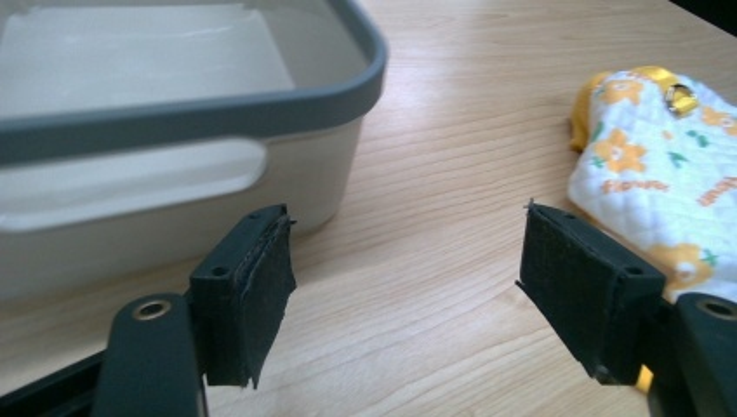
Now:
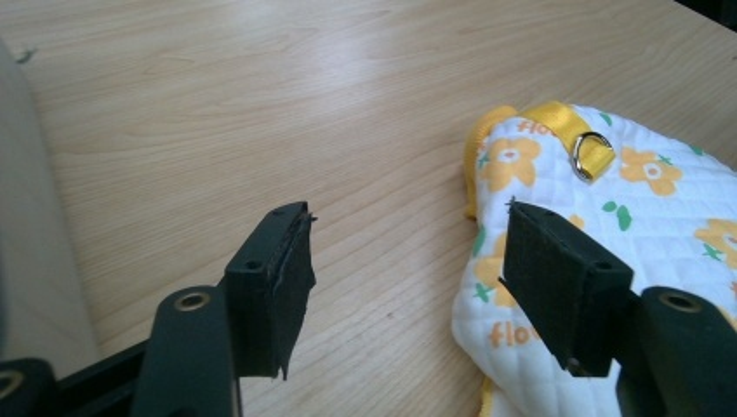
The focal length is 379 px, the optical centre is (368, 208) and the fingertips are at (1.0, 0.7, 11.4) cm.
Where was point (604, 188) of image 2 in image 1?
[687, 124]
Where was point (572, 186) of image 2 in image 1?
[664, 116]
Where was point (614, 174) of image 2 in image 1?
[696, 119]
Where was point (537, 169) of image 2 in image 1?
[641, 97]
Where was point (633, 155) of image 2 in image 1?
[712, 112]
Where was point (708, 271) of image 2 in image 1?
out of view
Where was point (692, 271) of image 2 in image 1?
out of view
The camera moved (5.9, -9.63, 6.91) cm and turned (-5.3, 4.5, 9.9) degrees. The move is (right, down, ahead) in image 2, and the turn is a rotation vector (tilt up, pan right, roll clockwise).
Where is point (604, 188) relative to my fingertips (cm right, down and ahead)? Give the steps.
Same point in image 1: (687, 124)
Lens distortion: small
Without the rotation = (687, 124) rotated by (5.3, -4.5, -9.9) degrees = (627, 42)
Disparity in y = 42 − 188 = -146 px
Pixels from centre = 42 − 208 = -166 px
Depth = (focal length × move down − pixels from centre × move ahead) ÷ disparity = (379 × (-9.63) − (-166) × 6.91) ÷ (-146) = (-3649.77 − (-1147.06)) ÷ (-146) = -2502.71 ÷ (-146) = 17.1 cm
Right of the camera = (x − centre x) × depth ÷ focal length = (604 − 368) × 17.1 ÷ 379 = 10.6 cm
Down from the camera = (y − centre y) × depth ÷ focal length = (188 − 208) × 17.1 ÷ 379 = -0.9 cm
Offset = (right, down, depth) − fingertips = (10.6, -0.9, 17.1) − (1.0, 0.7, 11.4) = (9.6, -1.6, 5.7) cm
Would the fingertips close on that exact spot? no
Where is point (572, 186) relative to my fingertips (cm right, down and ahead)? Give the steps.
Same point in image 1: (664, 116)
Lens distortion: small
Without the rotation = (664, 116) rotated by (5.3, -4.5, -9.9) degrees = (605, 38)
Disparity in y = 38 − 186 = -148 px
Pixels from centre = 38 − 208 = -170 px
Depth = (focal length × move down − pixels from centre × move ahead) ÷ disparity = (379 × (-9.63) − (-170) × 6.91) ÷ (-148) = (-3649.77 − (-1174.7)) ÷ (-148) = -2475.07 ÷ (-148) = 16.7 cm
Right of the camera = (x − centre x) × depth ÷ focal length = (572 − 368) × 16.7 ÷ 379 = 9.0 cm
Down from the camera = (y − centre y) × depth ÷ focal length = (186 − 208) × 16.7 ÷ 379 = -1.0 cm
Offset = (right, down, depth) − fingertips = (9.0, -1.0, 16.7) − (1.0, 0.7, 11.4) = (8.0, -1.7, 5.3) cm
Would the fingertips close on that exact spot? no
